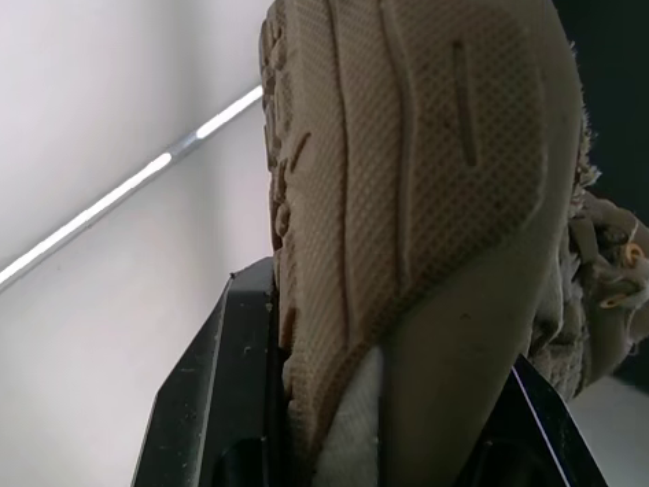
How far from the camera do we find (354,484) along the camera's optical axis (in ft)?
0.207

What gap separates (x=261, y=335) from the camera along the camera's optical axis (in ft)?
0.227

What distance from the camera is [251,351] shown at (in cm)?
6.7

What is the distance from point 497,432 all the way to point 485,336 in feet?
0.041

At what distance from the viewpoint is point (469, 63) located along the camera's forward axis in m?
0.061

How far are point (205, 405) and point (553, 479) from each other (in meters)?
0.039

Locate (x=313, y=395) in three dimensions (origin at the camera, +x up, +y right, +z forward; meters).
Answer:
(-0.017, -0.001, 0.061)

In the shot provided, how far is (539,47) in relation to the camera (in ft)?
0.206

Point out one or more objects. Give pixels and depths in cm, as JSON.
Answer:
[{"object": "large tan shoe", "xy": [421, 109], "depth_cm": 6.0}]

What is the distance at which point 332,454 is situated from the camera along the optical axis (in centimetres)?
6.2

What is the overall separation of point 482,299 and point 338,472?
0.084 ft

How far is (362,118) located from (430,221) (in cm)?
1.4

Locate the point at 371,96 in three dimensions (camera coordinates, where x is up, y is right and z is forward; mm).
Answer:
(17, 5, 62)

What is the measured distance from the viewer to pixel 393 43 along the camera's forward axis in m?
0.062

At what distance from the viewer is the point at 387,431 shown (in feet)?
0.200
